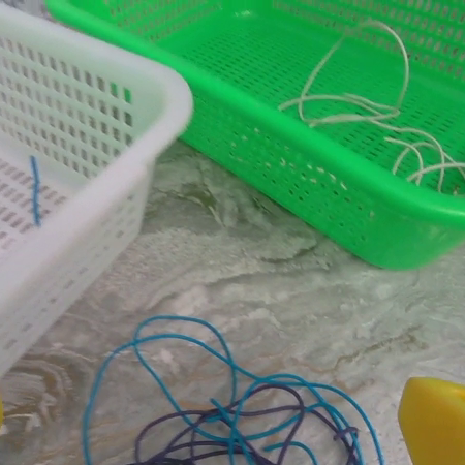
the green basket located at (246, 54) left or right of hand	right
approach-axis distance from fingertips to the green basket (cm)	37
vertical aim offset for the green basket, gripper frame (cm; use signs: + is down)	-7
